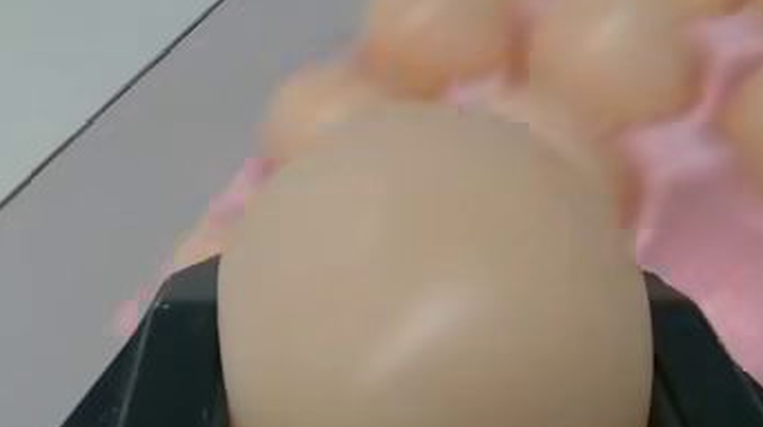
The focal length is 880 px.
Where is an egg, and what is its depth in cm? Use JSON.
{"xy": [437, 323], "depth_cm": 6.5}
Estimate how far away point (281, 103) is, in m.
0.195
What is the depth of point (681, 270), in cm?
17.9
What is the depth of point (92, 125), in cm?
28.0
